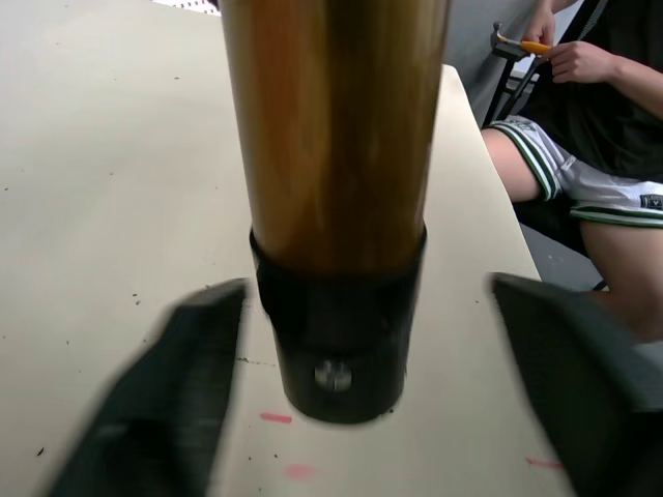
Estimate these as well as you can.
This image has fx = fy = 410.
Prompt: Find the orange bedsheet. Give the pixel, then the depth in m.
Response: This image doesn't seem to have an orange bedsheet in it.

Prompt: Give the depth of pixel (282, 57) relative to the camera. (in m)
Response: Around 0.053 m

Prompt: How far into the scene is the seated person, counting from the camera? (in m)
Response: Around 0.803 m

Prompt: Distance, pixel (540, 291) to pixel (515, 229)? (in m)
Response: Around 0.181 m

